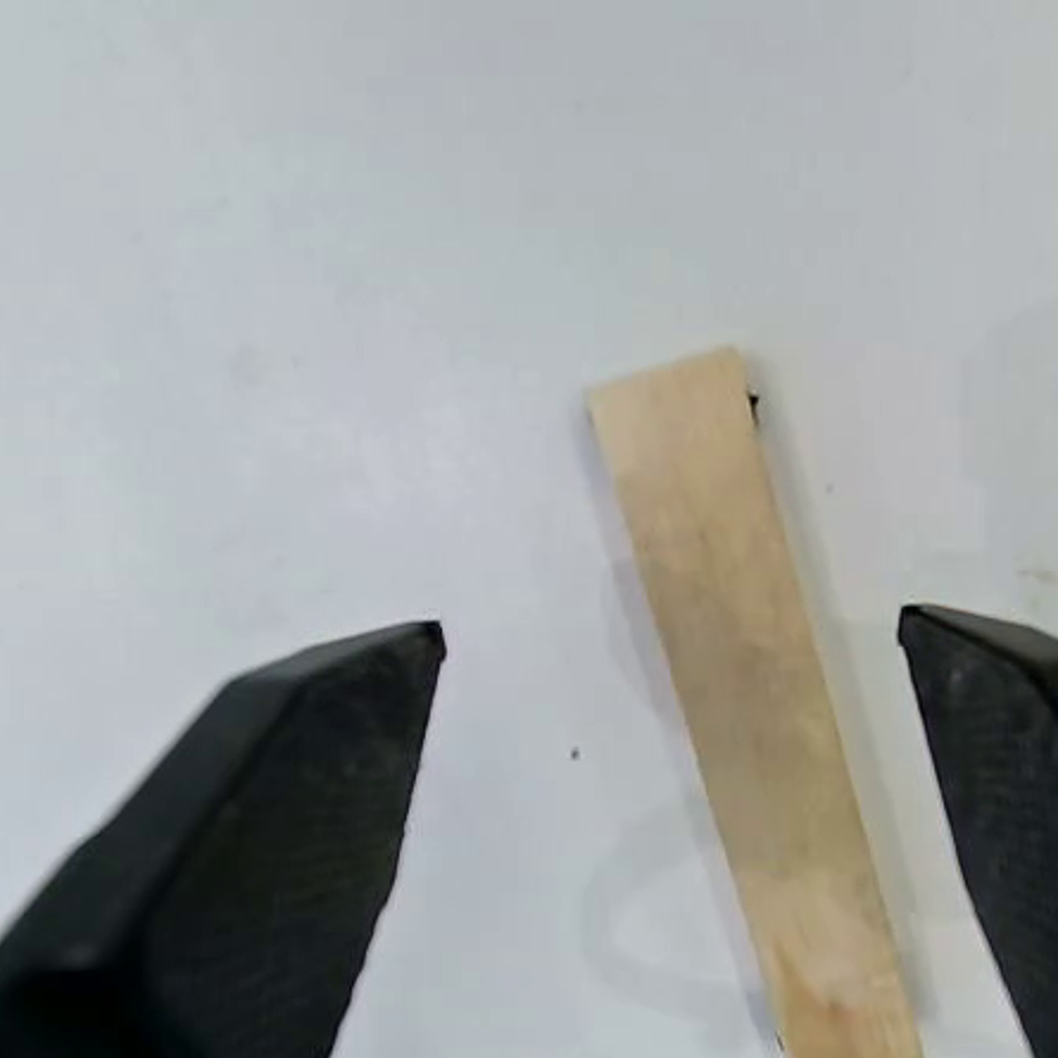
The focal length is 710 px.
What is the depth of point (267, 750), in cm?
6.3
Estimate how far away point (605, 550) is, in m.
0.141
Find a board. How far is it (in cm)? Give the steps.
Pixel: (676, 433)
Opposite edges: (693, 743), (831, 705)
Apparent size = √((831 − 693)² + (743 − 705)²) = 143 px
True size ≈ 2.7 cm
Distance = focal length × true size ÷ apparent size = 710 × 2.7 ÷ 143 = 13.4 cm
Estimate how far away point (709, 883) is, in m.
0.152
